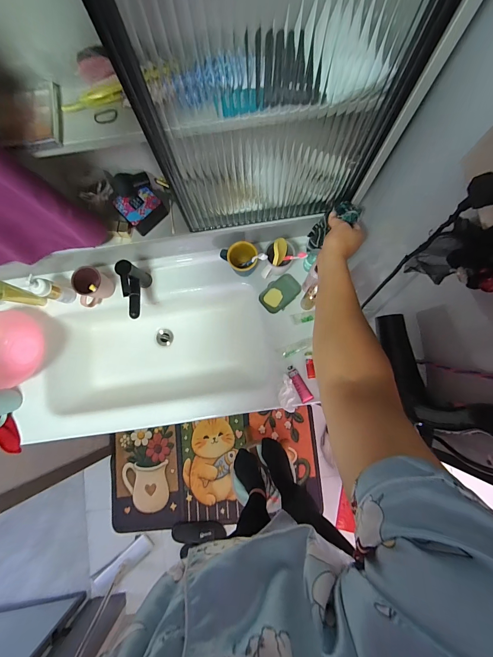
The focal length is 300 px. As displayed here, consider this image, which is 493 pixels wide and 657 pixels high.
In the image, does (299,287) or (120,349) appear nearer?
(299,287)

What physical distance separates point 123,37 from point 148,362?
92.5 cm

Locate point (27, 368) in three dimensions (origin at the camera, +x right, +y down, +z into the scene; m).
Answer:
(-0.707, 0.131, 0.981)

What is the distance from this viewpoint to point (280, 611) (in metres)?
0.209

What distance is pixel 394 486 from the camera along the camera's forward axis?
0.226 metres

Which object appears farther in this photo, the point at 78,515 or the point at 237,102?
the point at 78,515

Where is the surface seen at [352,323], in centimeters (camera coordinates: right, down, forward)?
(14.8, -0.7, 42.3)

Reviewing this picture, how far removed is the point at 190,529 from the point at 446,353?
68.64 inches

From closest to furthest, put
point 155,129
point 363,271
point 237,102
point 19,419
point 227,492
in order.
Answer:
point 155,129, point 237,102, point 363,271, point 19,419, point 227,492

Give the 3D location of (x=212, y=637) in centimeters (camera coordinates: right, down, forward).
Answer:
(-2.4, 22.0, 21.6)

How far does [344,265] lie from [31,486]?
4.088 ft

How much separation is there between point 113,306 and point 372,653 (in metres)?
1.006

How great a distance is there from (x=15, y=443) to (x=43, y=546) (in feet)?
4.750

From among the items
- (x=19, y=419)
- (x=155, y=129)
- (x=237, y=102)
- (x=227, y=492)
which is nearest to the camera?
(x=155, y=129)

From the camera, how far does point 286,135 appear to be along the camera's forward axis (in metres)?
0.466

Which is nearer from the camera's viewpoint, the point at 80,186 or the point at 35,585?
the point at 80,186

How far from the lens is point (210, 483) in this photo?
1.736 m

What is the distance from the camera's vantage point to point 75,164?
49.2 cm

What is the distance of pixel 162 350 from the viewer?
1.086 metres

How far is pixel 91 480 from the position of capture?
68.31 inches

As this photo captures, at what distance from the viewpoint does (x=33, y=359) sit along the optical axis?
98.6 cm

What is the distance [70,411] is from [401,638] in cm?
103.5

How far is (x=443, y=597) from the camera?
15.9 cm
